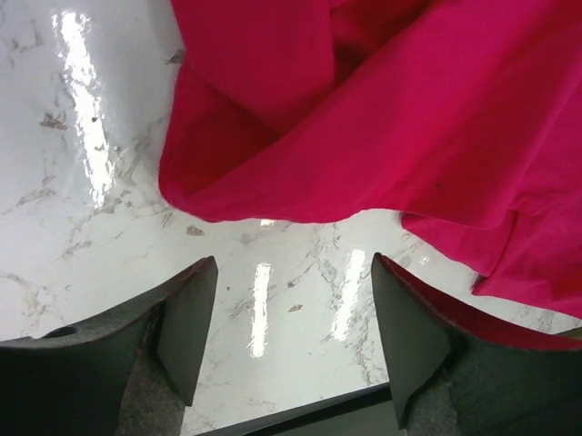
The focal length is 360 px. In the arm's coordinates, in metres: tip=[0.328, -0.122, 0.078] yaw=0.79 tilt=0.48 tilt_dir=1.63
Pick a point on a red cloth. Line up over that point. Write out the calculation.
Red cloth: at (322, 111)
Spot straight below the gripper: (267, 219)
Error right in the picture: about 0.026 m
Error up in the picture: about 0.053 m
Picture right, in the arm's axes = (cos(yaw), sin(yaw)) = (cos(0.79), sin(0.79)) = (0.704, 0.710)
Picture up, in the arm's axes = (-sin(yaw), cos(yaw)) = (-0.710, 0.704)
Move = error right * picture right + error up * picture up = 0.026 * (0.704, 0.710) + 0.053 * (-0.710, 0.704) = (-0.019, 0.056) m
Goal = tip + move = (0.328, -0.122) + (-0.019, 0.056) = (0.309, -0.066) m
Length of the move = sqrt((-0.019)^2 + 0.056^2) = 0.059 m
Lined up before the move (within 0.02 m)? 0.059 >= 0.02, so no
